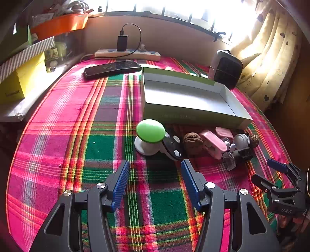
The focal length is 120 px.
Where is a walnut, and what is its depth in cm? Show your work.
Location: (191, 142)
Opposite edges: (188, 132), (198, 154)
Span in the image = √((198 − 188)² + (154 − 132)²) = 24 px
True span ≈ 3.1 cm
Depth = focal length × true span / span in the image = 120 × 3.1 / 24 = 15.5 cm
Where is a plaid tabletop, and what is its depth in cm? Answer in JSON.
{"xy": [57, 135], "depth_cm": 13.3}
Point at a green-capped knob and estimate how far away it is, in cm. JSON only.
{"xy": [150, 130], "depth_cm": 13.1}
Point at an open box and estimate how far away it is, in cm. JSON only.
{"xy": [186, 97], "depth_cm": 25.2}
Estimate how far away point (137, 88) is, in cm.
24.4
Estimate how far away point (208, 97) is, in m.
0.28
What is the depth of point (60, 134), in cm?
13.6
